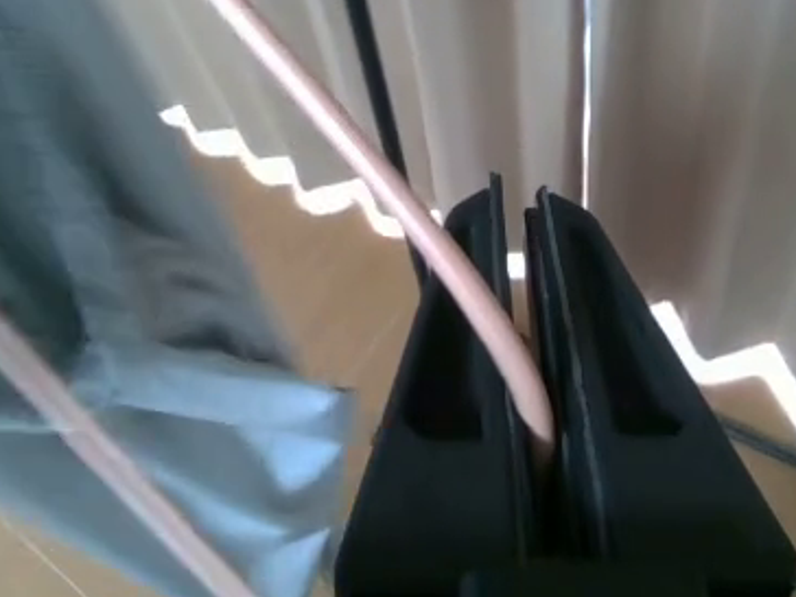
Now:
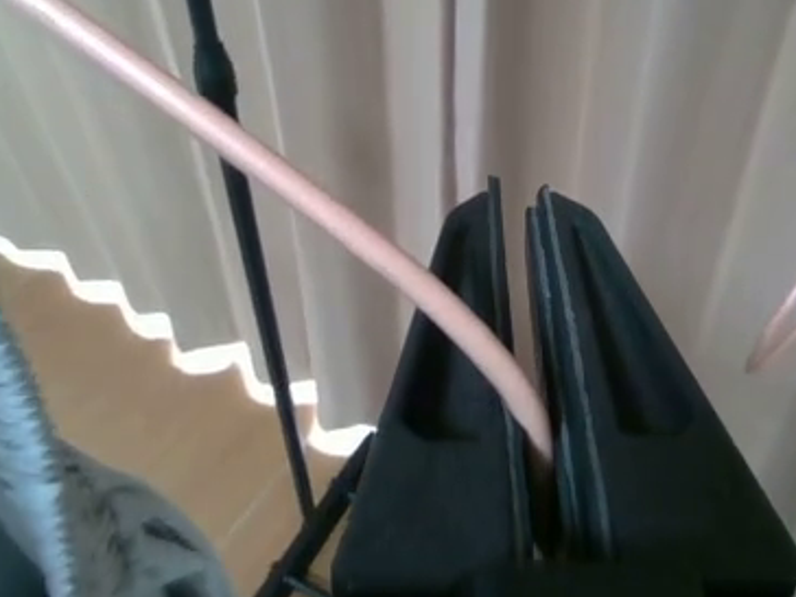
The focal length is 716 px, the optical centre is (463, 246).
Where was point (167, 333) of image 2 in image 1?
[290, 177]
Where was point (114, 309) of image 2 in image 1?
[236, 159]
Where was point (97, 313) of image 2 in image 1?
[220, 163]
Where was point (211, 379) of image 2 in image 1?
[336, 218]
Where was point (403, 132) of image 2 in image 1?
out of view
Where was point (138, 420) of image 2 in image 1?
[273, 257]
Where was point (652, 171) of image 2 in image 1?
out of view
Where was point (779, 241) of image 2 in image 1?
out of view
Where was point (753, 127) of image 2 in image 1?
out of view
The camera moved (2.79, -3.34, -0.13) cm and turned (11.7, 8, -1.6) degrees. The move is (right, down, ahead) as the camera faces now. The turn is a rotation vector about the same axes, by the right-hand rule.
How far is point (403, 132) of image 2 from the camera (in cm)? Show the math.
Same point in image 1: out of view, so can't triangulate
Depth by eye ≈ 78.0 cm
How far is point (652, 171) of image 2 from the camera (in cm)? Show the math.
Same point in image 1: out of view, so can't triangulate
Depth by eye ≈ 70.2 cm
